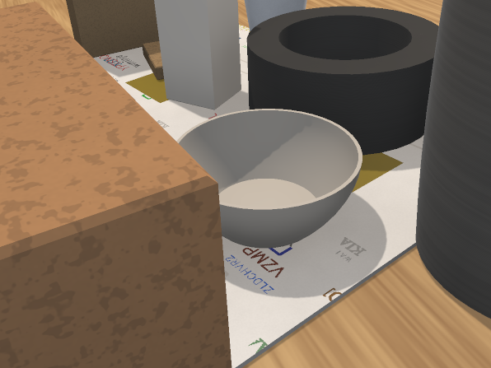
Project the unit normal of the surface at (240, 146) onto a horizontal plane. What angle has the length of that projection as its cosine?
Approximately 26°
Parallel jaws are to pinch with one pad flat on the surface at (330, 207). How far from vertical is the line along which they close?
Approximately 75°
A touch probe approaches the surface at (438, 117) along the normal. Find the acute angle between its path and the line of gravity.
Approximately 88°
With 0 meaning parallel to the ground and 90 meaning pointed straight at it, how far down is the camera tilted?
Approximately 34°
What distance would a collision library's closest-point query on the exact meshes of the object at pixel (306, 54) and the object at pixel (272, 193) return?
Approximately 1.8 cm
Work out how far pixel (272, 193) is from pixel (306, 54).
Approximately 13.3 cm
